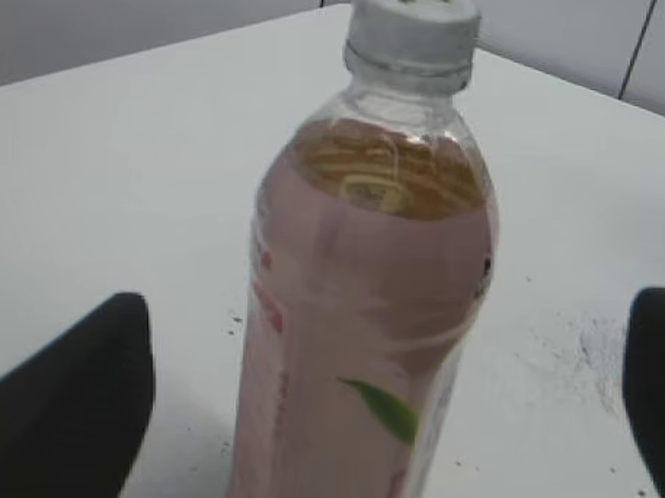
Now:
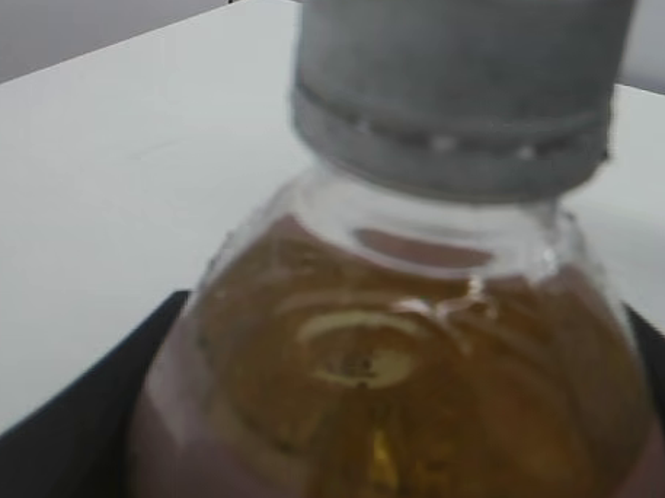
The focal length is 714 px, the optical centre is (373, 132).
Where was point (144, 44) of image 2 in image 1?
[249, 33]
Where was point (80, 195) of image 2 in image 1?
[193, 141]
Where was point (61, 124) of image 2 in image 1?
[182, 88]
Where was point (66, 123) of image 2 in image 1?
[185, 87]
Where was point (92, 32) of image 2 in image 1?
[207, 19]
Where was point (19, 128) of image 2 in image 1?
[151, 87]
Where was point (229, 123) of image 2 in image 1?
[309, 102]
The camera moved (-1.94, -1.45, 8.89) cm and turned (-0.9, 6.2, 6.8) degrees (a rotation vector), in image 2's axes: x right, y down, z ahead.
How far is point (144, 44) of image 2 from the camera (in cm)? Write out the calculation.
Match in image 1: (249, 33)
Lens distortion: small
With the camera's turn undone = (249, 33) rotated by (0.9, -6.2, -6.8) degrees = (155, 39)
Disparity in x = 155 − 144 = 11 px
Pixels from centre = 155 − 373 = -218 px
Depth = (focal length × move right − pixels from centre × move ahead) ÷ disparity = (714 × (-1.94) − (-218) × 8.89) ÷ 11 = (-1385.16 − (-1938.02)) ÷ 11 = 552.86 ÷ 11 = 50.3 cm
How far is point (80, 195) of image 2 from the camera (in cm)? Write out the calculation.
Match in image 1: (193, 141)
Lens distortion: small
With the camera's turn undone = (193, 141) rotated by (0.9, -6.2, -6.8) degrees = (110, 157)
Disparity in y = 157 − 195 = -38 px
Pixels from centre = 157 − 132 = 25 px
Depth = (focal length × move down − pixels from centre × move ahead) ÷ disparity = (714 × (-1.45) − 25 × 8.89) ÷ (-38) = (-1035.3 − 222.25) ÷ (-38) = -1257.55 ÷ (-38) = 33.1 cm
